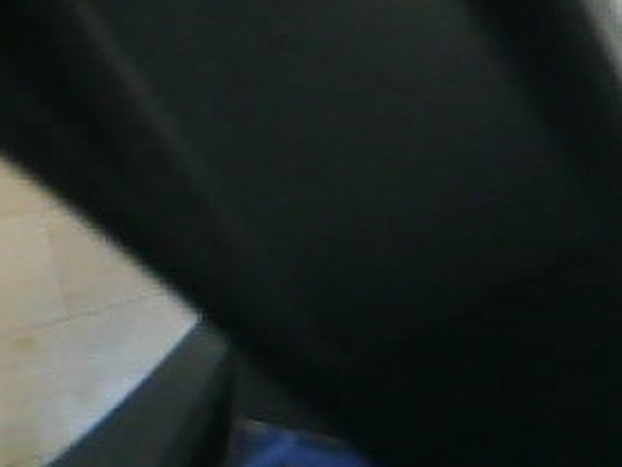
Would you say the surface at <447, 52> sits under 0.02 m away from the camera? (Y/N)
N.
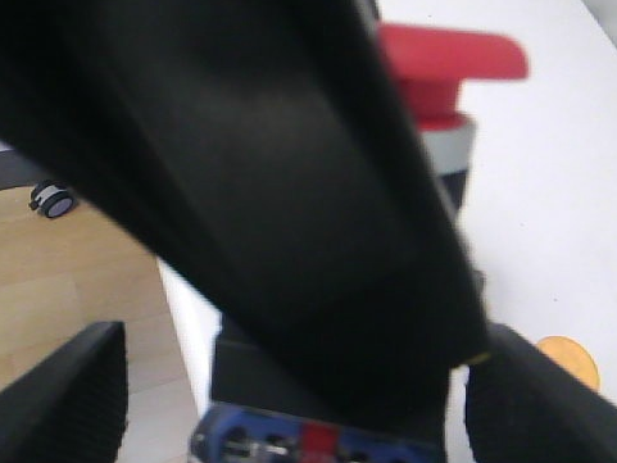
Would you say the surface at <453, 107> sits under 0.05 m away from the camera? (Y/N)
N.
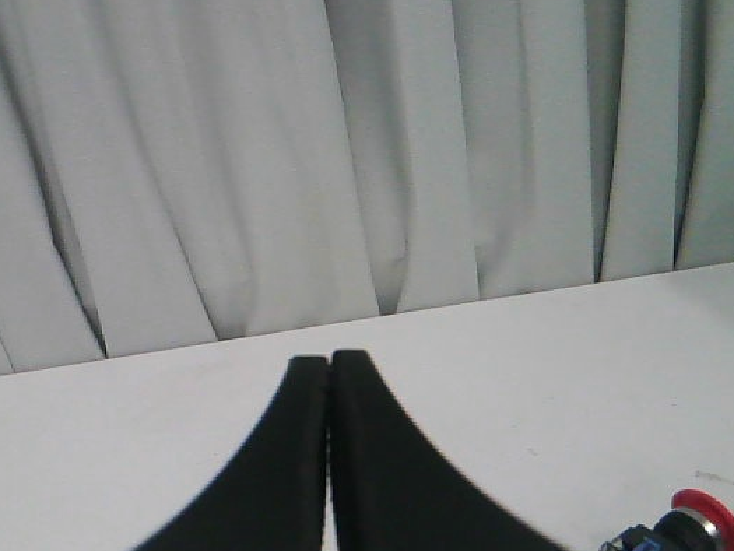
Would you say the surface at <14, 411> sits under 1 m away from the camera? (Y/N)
Y.
